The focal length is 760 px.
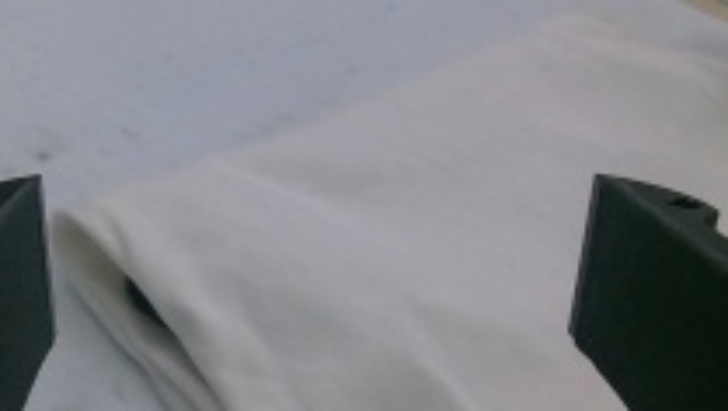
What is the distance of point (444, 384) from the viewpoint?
8.14 inches

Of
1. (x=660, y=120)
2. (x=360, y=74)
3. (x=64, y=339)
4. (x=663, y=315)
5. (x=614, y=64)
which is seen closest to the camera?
(x=663, y=315)

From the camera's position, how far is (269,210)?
239mm

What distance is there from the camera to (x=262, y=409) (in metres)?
0.183

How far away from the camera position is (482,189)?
283 mm

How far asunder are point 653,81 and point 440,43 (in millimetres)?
104

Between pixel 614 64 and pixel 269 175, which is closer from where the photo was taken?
pixel 269 175

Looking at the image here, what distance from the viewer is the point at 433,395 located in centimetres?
20.3

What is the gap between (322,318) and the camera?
0.212m

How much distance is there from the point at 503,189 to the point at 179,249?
0.431 feet

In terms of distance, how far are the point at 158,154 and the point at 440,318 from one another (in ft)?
0.350

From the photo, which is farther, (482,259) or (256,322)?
(482,259)

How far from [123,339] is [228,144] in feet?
0.318

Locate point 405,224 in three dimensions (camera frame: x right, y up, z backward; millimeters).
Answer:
(13, -6, -256)

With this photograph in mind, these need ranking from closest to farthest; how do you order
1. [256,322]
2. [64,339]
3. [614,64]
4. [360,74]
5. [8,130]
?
1. [64,339]
2. [256,322]
3. [8,130]
4. [360,74]
5. [614,64]

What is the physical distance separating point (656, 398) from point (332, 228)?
0.156 meters

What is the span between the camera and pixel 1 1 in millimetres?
297

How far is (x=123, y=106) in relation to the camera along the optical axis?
10.44 inches

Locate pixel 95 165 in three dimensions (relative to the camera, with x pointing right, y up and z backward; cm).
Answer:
(-8.7, 1.3, -23.6)

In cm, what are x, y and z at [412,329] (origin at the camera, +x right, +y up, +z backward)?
(1.3, -3.5, -22.0)

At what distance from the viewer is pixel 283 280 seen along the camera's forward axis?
0.217 meters

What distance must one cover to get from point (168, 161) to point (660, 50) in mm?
272

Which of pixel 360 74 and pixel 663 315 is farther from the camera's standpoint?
pixel 360 74
